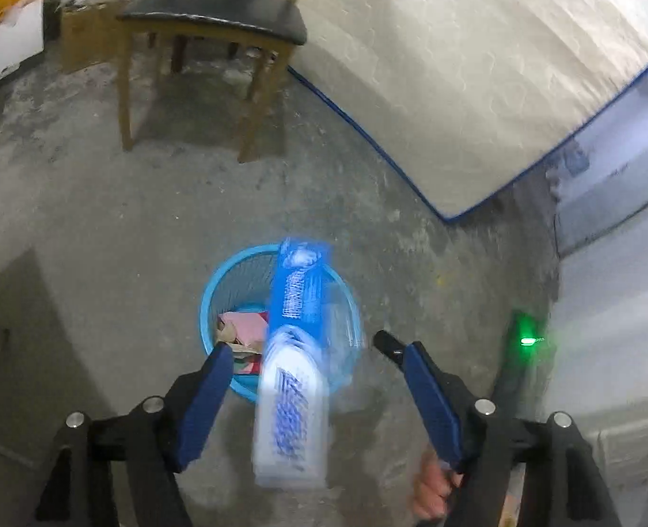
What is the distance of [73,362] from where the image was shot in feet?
1.301

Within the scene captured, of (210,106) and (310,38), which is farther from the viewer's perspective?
(310,38)

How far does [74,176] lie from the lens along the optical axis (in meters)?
0.521

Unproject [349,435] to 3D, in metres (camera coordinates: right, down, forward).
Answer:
(0.065, 0.408, 0.610)

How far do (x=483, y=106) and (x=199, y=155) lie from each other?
0.878 m

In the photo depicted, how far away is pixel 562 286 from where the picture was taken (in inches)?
63.52

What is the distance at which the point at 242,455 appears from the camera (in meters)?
0.491

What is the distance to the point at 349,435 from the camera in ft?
2.003

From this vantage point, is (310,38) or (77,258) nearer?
(77,258)

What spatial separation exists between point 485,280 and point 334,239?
73.3 centimetres

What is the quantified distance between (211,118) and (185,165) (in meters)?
0.214

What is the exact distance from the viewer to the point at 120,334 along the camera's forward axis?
472 millimetres

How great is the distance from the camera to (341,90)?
3.271ft

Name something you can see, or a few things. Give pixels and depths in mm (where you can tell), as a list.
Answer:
- toothpaste box (293, 364)
- blue bin (213, 304): 427 mm

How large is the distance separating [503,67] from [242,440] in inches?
47.78

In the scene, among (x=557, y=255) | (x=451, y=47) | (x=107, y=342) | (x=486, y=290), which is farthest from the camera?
(x=557, y=255)

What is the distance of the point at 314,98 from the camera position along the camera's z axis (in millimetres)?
1059

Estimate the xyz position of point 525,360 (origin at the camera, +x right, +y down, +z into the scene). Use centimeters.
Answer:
(95.7, 44.4, 108.3)
